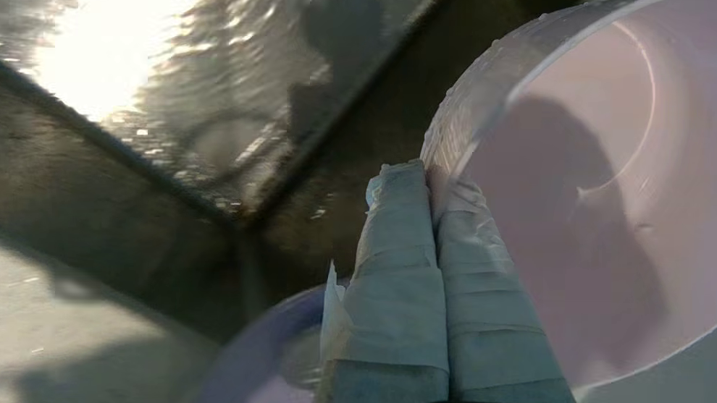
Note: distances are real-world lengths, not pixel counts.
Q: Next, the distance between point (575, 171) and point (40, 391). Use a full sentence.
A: The straight-line distance between point (575, 171) and point (40, 391) is 28.4 cm.
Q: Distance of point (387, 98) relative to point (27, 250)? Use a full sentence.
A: Measured in 3D, the distance from point (27, 250) to point (387, 98) is 28.4 cm.
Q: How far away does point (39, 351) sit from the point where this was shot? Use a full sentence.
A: From where the picture was taken, point (39, 351) is about 24.4 cm away.
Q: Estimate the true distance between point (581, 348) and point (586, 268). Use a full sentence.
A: The estimated distance from point (586, 268) to point (581, 348) is 3.3 cm.
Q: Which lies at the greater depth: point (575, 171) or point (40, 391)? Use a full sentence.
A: Seen from the camera, of point (575, 171) and point (40, 391) the further one is point (40, 391).
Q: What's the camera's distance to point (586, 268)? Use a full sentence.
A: The distance from the camera to point (586, 268) is 19.1 cm.
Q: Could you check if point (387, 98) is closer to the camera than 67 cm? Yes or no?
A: Yes.
